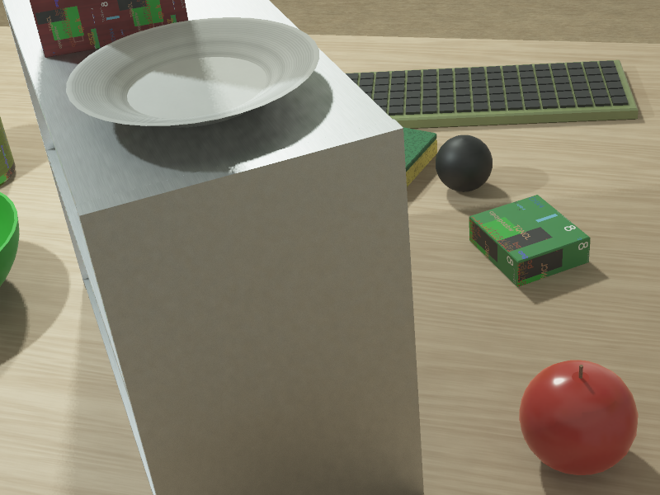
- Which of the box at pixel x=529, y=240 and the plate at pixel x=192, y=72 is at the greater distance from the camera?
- The box.
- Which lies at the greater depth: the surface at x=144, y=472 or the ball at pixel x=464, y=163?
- The ball at pixel x=464, y=163.
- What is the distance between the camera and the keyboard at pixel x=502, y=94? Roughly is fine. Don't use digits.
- One hundred fourteen centimetres.
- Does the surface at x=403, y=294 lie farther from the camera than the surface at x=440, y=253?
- No.
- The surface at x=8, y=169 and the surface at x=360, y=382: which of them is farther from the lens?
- The surface at x=8, y=169.
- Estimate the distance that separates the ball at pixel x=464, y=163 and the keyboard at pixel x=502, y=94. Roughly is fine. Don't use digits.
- Twenty-one centimetres.
